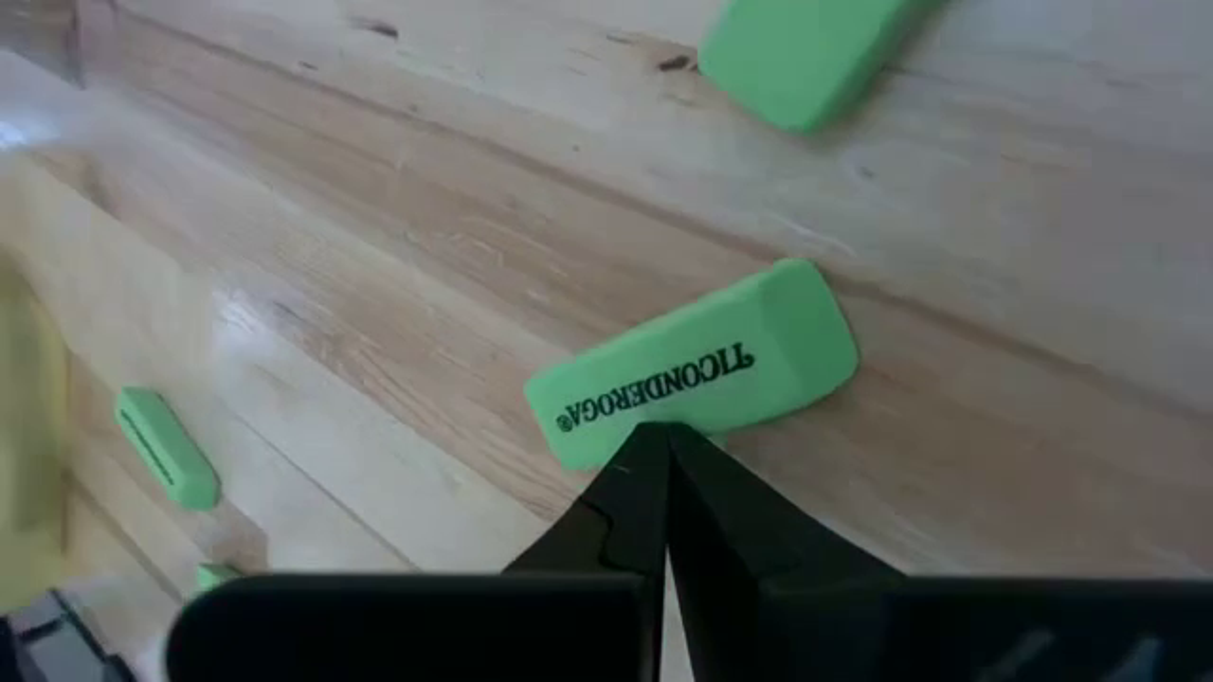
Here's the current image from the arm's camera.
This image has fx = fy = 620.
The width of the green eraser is 2 centimeters.
